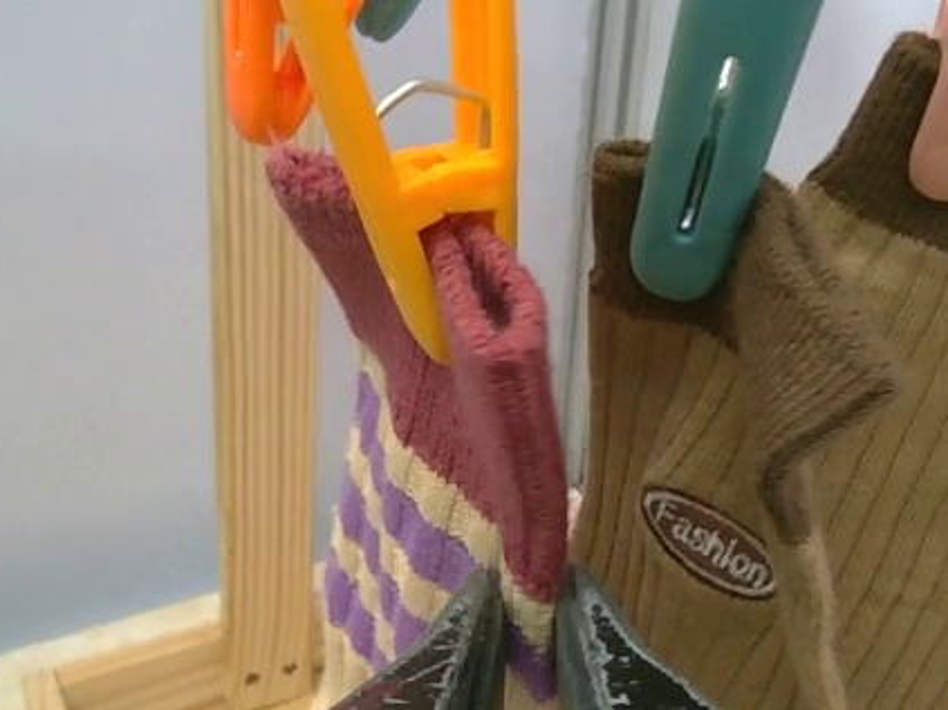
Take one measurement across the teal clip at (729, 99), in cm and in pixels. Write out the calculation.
True size ≈ 1.4 cm
Endpoints: (664, 86), (782, 111)
Apparent size = √((782 - 664)² + (111 - 86)²) = 121 px
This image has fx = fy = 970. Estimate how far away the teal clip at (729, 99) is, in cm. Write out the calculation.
Distance from the camera = focal length · true size / apparent size = 970 · 1.4 / 121 = 11.2 cm
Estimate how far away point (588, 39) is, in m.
0.671
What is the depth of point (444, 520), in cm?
14.5
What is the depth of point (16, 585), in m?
0.628
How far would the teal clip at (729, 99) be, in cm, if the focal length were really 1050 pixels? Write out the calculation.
Distance from the camera = focal length · true size / apparent size = 1050 · 1.4 / 121 = 12.1 cm
